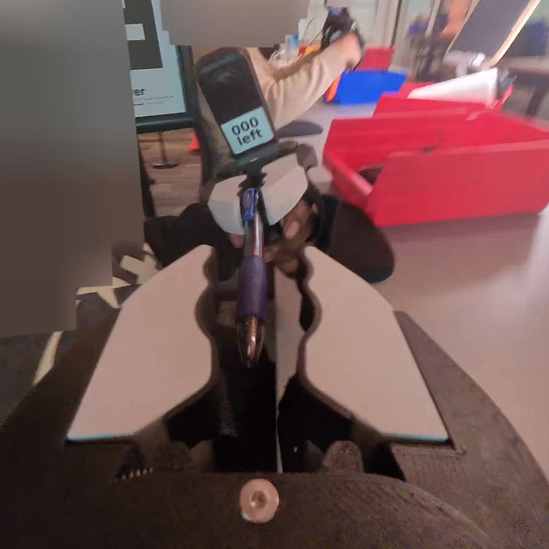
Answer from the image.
Tell me how far it is between the pen located at (252,287) and the red plastic bin located at (454,163).
A. 191 millimeters B. 395 millimeters C. 1694 millimeters D. 818 millimeters
B

Work out how far the pen located at (252,287) is from the camera's viewpoint.
A. 64 millimeters B. 129 millimeters C. 32 millimeters
B

What is the Euclidean distance between the spot at (410,236) and the spot at (340,114)?
A. 868 millimeters B. 458 millimeters C. 242 millimeters D. 1643 millimeters
A

From the camera, how far is the red plastic bin located at (454,163)?
A. 147 millimeters B. 419 millimeters C. 87 millimeters D. 248 millimeters
B

For this image, determine the depth of the spot at (410,236).
A. 449 millimeters B. 62 millimeters C. 119 millimeters D. 231 millimeters
A

